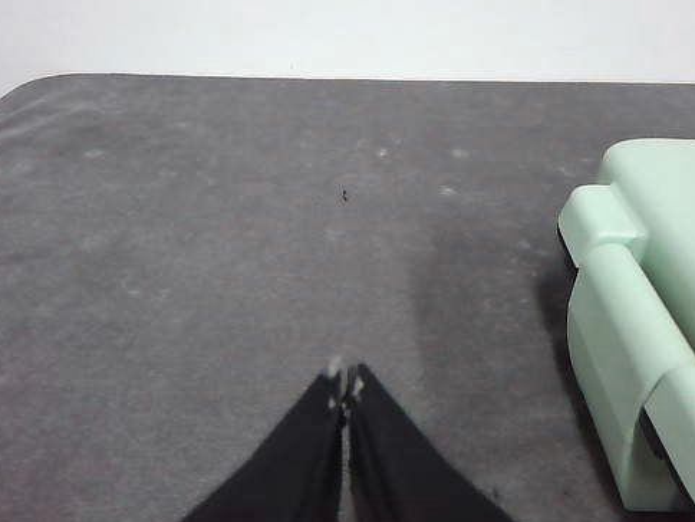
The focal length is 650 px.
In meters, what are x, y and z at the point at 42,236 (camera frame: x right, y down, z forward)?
(-0.196, -0.016, 0.421)

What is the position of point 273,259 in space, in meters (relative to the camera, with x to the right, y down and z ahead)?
(-0.045, -0.001, 0.400)

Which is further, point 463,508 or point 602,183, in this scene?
point 602,183

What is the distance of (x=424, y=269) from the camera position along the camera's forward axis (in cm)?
39.2

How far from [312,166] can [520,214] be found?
0.546 ft

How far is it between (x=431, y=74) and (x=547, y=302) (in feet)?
1.303

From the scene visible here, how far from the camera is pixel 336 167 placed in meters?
0.511

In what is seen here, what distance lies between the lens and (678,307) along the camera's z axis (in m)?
0.244

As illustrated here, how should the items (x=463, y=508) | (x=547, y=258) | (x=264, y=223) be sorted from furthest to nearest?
(x=264, y=223) → (x=547, y=258) → (x=463, y=508)

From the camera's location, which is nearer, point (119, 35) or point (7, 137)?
point (7, 137)

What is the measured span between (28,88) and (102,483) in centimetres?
54.5

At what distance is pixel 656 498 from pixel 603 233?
0.103 meters

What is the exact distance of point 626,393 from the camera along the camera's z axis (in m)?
0.236

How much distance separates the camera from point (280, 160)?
0.524m

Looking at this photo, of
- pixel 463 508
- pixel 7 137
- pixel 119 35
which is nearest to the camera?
pixel 463 508

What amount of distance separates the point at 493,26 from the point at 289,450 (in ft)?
2.149

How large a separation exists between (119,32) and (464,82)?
366mm

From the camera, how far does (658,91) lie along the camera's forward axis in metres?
0.666

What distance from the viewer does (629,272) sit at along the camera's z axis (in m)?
0.260

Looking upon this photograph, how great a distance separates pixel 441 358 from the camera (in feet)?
1.070

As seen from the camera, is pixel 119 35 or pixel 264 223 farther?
pixel 119 35

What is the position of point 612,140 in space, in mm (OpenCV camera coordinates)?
(227, -104, 558)

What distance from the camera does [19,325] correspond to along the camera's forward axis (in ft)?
1.134
